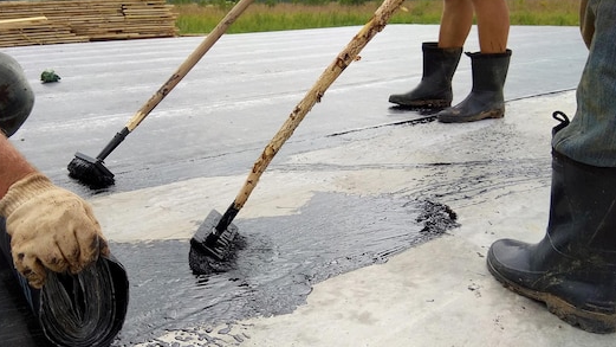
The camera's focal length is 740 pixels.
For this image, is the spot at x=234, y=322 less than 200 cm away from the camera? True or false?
true
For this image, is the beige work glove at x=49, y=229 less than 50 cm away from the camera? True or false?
false
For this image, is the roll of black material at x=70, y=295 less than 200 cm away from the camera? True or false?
true
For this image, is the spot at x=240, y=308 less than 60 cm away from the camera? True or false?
false
